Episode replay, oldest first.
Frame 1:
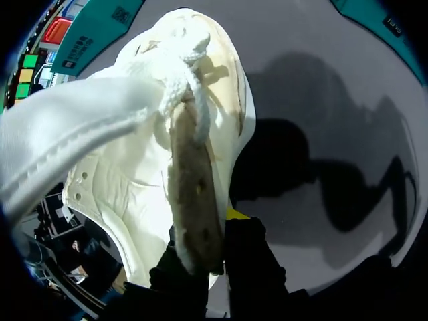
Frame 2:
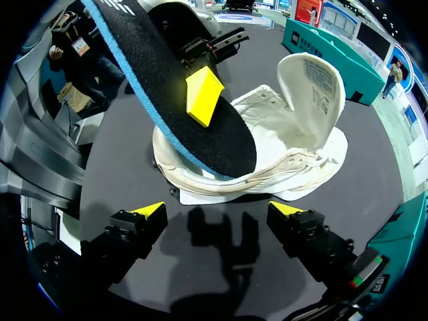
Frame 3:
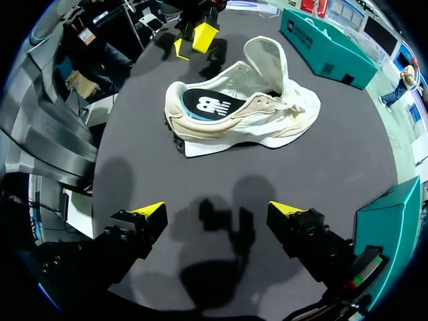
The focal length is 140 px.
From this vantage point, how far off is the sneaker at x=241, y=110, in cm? 15.9cm
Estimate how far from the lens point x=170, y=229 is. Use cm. 20.8cm
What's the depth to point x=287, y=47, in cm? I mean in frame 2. 41.6cm
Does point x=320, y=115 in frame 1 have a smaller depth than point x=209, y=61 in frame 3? yep
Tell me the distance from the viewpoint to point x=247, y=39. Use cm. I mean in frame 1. 11.7cm
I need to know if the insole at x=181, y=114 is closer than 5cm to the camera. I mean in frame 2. nope
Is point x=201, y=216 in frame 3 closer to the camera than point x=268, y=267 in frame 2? nope
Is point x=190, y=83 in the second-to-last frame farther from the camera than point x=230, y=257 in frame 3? nope
